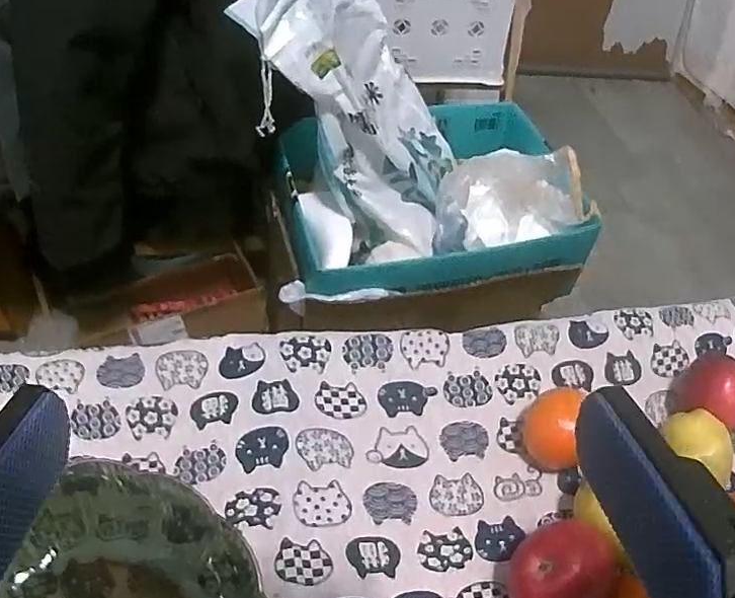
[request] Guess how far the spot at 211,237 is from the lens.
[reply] Measured from the camera, the spot at 211,237 is 36.8 in away.
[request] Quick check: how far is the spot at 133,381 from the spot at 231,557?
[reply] The distance from the spot at 133,381 to the spot at 231,557 is 6.9 in.
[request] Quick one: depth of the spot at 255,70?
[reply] Relative to the camera, the spot at 255,70 sits at a depth of 24.6 in.
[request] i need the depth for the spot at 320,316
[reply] In this image, the depth of the spot at 320,316 is roughly 26.1 in.
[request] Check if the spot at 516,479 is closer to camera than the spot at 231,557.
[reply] no
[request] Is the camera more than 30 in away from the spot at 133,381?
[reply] no
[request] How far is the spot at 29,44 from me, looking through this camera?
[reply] Looking through the camera, the spot at 29,44 is about 18.7 in away.
